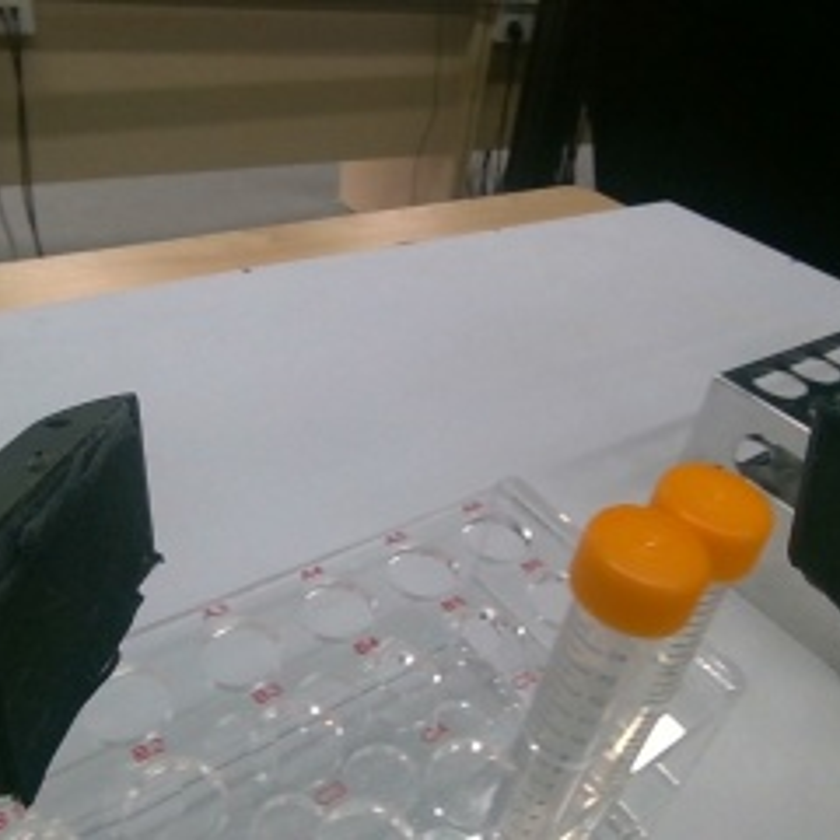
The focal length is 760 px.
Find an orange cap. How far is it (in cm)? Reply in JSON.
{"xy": [642, 568], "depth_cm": 11.9}
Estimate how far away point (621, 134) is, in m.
1.49
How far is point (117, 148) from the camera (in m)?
1.50
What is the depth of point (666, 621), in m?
0.12
